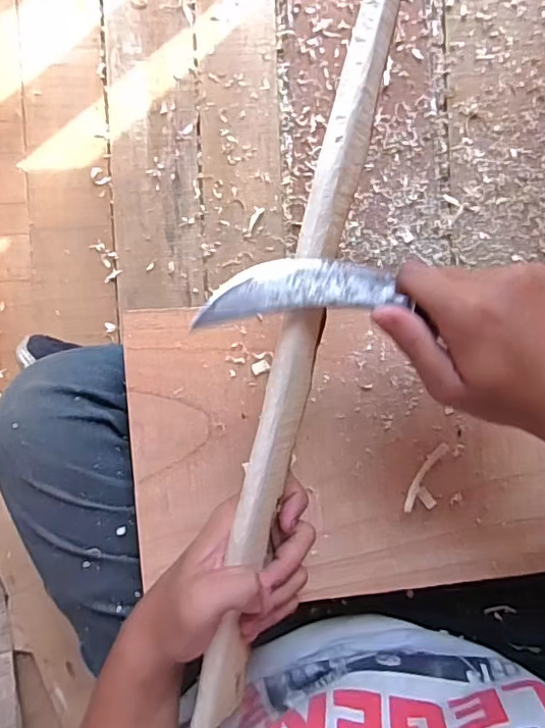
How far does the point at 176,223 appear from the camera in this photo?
600 millimetres

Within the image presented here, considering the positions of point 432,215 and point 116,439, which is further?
point 432,215

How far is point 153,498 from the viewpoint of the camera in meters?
0.381

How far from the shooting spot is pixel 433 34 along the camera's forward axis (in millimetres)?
597

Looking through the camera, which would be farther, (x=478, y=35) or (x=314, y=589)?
(x=478, y=35)

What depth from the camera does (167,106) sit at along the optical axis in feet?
1.943

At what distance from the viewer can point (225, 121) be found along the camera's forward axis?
59.4cm

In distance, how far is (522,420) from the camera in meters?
0.288

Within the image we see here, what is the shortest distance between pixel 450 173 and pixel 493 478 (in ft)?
1.164

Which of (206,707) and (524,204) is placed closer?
(206,707)

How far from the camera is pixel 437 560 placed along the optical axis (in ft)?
1.320

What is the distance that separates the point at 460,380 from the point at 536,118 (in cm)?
46.0

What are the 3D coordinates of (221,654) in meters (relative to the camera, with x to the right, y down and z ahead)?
(-0.028, 0.164, 0.331)

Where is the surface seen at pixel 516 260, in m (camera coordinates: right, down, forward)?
(0.267, -0.113, 0.607)

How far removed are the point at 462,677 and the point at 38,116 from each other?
0.625 meters

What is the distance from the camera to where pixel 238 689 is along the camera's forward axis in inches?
14.29

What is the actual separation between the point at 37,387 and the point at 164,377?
0.087m

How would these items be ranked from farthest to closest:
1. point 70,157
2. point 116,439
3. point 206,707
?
point 70,157
point 116,439
point 206,707

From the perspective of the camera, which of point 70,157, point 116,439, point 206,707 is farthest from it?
point 70,157

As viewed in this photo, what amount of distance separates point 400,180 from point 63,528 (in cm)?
46.7

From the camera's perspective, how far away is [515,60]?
597 mm

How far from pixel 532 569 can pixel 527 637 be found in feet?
0.258

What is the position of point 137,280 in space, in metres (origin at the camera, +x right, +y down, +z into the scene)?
(-0.141, -0.087, 0.599)
